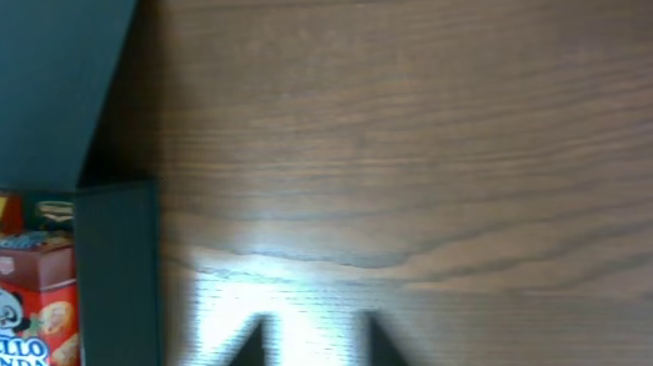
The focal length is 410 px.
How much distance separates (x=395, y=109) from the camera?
268mm

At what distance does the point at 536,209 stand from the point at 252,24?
22.4 cm

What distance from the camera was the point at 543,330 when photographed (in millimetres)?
265

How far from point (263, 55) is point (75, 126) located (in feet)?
0.42

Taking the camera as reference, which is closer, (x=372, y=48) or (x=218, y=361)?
(x=218, y=361)

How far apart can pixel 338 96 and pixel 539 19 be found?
5.07 inches

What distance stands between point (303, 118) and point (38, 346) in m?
0.21

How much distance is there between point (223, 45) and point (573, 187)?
0.25 m

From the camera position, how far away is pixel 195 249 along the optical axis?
0.31m

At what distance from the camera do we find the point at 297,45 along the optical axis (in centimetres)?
27.6

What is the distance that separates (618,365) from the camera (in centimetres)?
25.9

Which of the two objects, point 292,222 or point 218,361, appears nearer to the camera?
point 218,361

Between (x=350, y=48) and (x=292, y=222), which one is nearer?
(x=350, y=48)

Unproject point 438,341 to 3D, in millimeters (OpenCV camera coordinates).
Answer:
(77, 109, 278)

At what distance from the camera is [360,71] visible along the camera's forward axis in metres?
0.27

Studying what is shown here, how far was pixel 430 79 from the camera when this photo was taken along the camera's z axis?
26.2 cm

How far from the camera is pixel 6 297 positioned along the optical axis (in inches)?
8.97

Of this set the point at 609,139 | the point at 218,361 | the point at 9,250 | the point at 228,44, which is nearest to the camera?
the point at 218,361

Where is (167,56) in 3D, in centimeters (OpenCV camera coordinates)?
(-11.7, -9.3, 29.5)

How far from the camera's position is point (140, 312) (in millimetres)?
293

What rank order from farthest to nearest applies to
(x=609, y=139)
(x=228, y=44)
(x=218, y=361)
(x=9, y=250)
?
1. (x=228, y=44)
2. (x=609, y=139)
3. (x=9, y=250)
4. (x=218, y=361)

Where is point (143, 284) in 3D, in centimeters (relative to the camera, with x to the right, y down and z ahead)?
(-13.7, 7.6, 29.6)

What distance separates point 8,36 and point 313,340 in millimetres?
309
